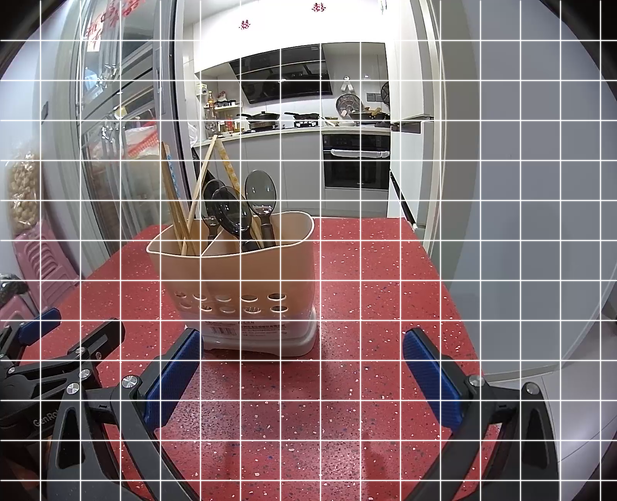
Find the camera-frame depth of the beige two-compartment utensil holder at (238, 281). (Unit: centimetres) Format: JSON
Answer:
{"estimate_cm": 18.7}
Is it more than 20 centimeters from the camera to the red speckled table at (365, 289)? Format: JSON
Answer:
{"estimate": true}
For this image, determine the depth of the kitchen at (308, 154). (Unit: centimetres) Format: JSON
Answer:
{"estimate_cm": 177.5}
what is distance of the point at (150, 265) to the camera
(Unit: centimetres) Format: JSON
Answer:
{"estimate_cm": 42.4}
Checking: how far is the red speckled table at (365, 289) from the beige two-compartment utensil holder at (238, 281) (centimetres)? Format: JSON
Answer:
{"estimate_cm": 19.7}
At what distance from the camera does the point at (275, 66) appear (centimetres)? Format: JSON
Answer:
{"estimate_cm": 163.9}
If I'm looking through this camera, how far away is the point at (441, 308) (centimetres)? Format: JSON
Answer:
{"estimate_cm": 27.0}
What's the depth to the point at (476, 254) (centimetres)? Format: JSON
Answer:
{"estimate_cm": 39.7}
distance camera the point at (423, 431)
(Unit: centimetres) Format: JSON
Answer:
{"estimate_cm": 14.7}
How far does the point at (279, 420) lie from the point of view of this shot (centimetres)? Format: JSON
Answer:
{"estimate_cm": 17.5}
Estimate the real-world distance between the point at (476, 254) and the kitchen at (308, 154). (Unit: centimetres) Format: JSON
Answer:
{"estimate_cm": 165.2}
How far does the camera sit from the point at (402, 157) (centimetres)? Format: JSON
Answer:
{"estimate_cm": 76.3}
